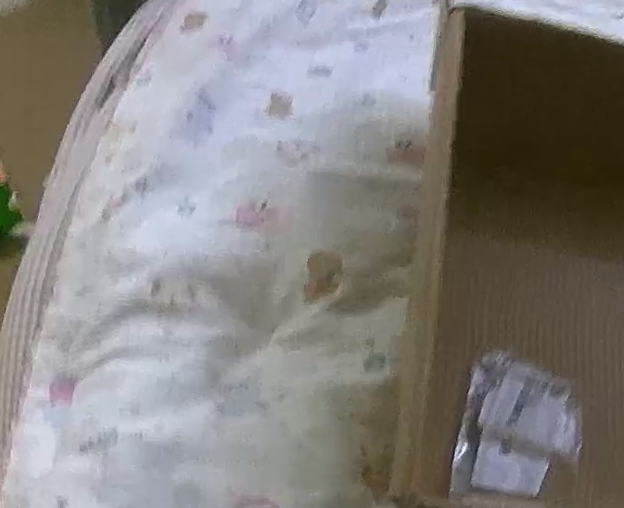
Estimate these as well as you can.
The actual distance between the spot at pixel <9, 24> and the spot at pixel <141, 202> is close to 545mm.
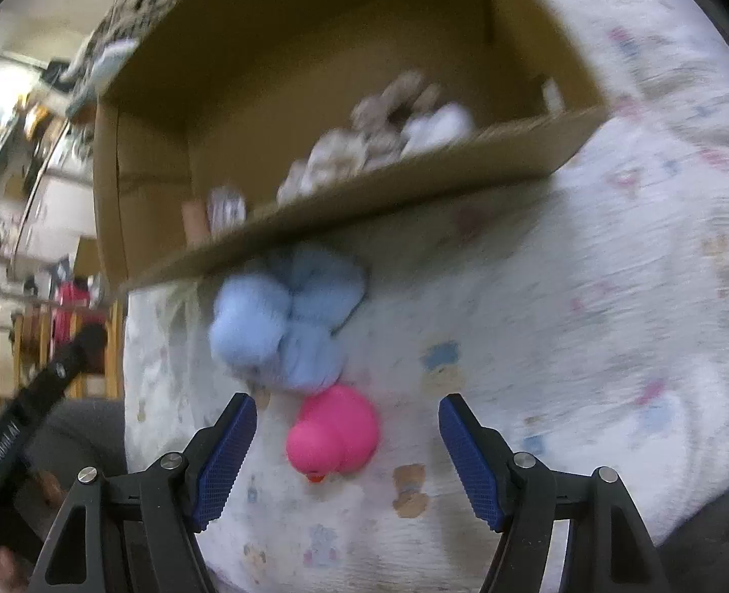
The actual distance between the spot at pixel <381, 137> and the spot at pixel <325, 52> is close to 102mm.
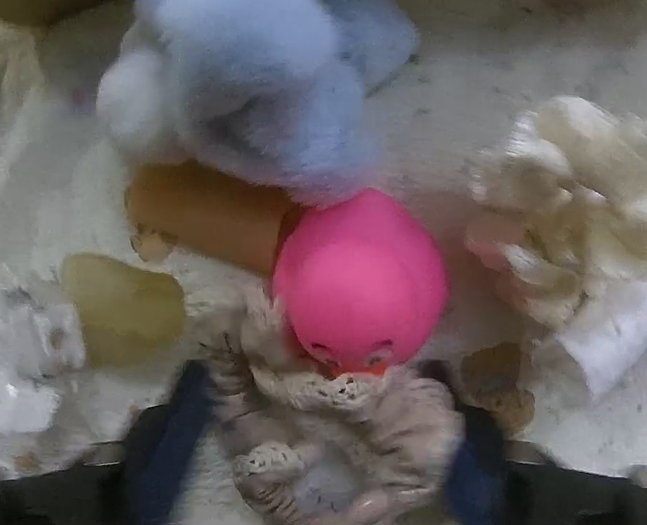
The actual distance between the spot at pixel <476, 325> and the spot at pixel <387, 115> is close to 58mm.
